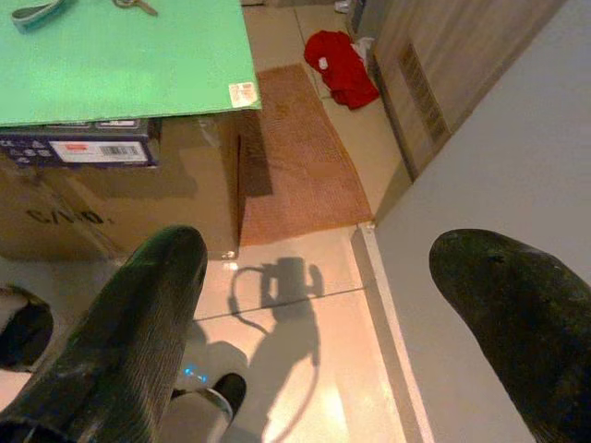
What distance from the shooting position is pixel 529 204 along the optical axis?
1.270ft

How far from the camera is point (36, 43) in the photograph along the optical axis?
1.155 ft

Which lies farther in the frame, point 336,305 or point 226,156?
point 336,305

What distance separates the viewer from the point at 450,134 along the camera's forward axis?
2.347ft

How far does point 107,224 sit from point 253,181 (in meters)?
0.363

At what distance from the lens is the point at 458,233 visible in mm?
91

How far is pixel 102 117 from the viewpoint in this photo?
327mm

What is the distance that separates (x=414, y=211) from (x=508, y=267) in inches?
22.10

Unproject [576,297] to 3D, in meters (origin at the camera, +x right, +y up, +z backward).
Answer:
(0.049, -0.014, -0.064)

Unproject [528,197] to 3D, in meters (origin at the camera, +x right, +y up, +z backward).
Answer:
(0.249, 0.024, -0.387)

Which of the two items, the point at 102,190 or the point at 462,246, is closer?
the point at 462,246

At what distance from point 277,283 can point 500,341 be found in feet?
2.512

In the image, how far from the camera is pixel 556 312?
64mm

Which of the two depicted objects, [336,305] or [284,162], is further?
[284,162]

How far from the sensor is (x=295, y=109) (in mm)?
975

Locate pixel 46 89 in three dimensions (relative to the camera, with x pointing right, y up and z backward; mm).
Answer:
(-221, 117, -333)

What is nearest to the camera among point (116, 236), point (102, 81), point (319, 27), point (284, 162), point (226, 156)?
point (102, 81)

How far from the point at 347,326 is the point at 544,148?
0.549 metres

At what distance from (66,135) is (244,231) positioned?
0.553 meters

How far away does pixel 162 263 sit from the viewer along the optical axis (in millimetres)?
79

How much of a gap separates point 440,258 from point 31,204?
619 mm

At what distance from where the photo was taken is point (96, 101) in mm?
333

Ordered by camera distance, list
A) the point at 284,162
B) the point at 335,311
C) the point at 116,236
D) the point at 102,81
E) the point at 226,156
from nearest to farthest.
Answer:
the point at 102,81, the point at 226,156, the point at 116,236, the point at 335,311, the point at 284,162
